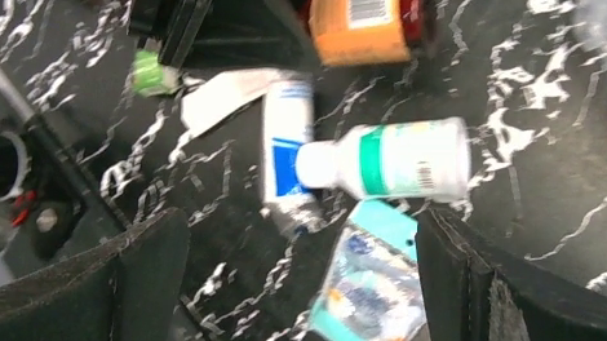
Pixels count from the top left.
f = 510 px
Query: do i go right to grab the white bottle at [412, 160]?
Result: yes
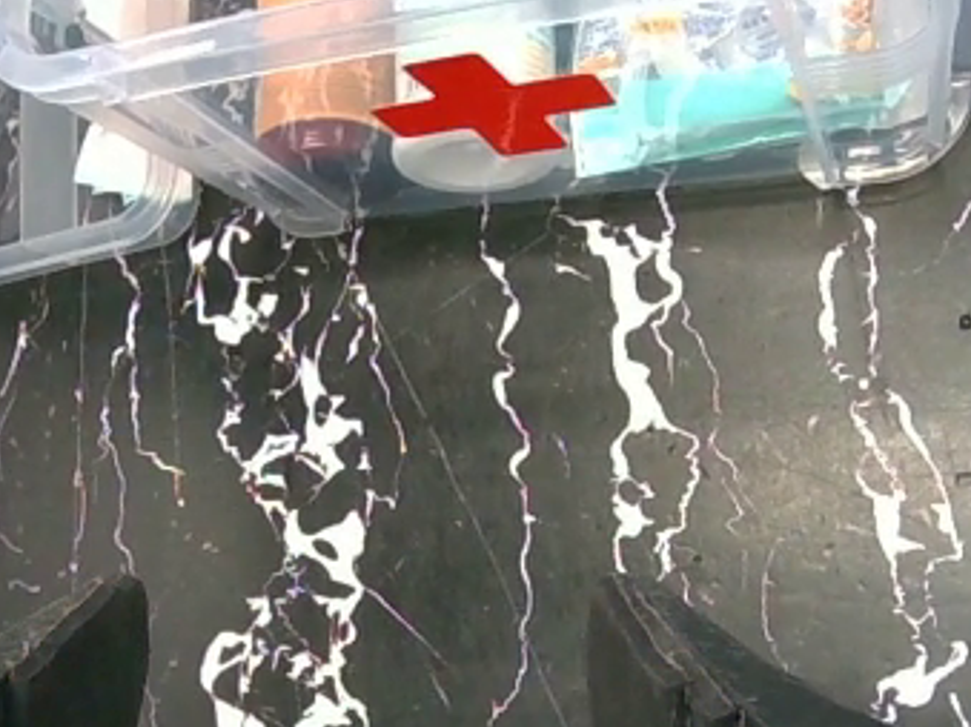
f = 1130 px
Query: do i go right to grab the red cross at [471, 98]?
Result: yes
